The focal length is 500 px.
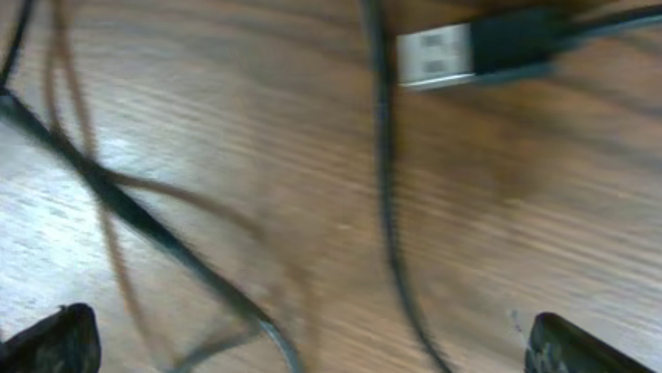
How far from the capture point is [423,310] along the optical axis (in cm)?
13.6

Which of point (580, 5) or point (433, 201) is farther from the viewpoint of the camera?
point (433, 201)

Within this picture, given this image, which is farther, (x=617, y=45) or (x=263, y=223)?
(x=263, y=223)

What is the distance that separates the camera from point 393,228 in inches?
5.14

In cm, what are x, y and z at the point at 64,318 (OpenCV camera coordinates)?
(-4.5, 2.2, 8.5)

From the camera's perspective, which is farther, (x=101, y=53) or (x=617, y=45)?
(x=101, y=53)

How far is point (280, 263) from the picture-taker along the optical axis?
0.479ft

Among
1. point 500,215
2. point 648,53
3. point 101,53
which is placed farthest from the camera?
point 101,53

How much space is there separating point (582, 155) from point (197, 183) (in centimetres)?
10.1

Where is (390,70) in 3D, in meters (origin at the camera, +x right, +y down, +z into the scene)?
(0.014, -0.027, 0.117)

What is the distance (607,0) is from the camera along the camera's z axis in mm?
99

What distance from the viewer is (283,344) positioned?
0.509 ft

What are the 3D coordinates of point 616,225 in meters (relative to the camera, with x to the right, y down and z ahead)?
(0.063, 0.008, 0.113)

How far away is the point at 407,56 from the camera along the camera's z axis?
0.377ft

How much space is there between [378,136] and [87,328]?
75 mm

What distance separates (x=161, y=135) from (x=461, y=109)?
3.34 inches

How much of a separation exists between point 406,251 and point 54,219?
0.121 metres

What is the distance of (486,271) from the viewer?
0.126 metres

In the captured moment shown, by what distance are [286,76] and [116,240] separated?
0.275ft

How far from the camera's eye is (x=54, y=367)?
7.9 cm

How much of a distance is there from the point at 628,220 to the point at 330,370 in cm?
9.0

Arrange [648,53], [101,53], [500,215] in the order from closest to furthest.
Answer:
[648,53] < [500,215] < [101,53]

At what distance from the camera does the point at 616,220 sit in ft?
0.370
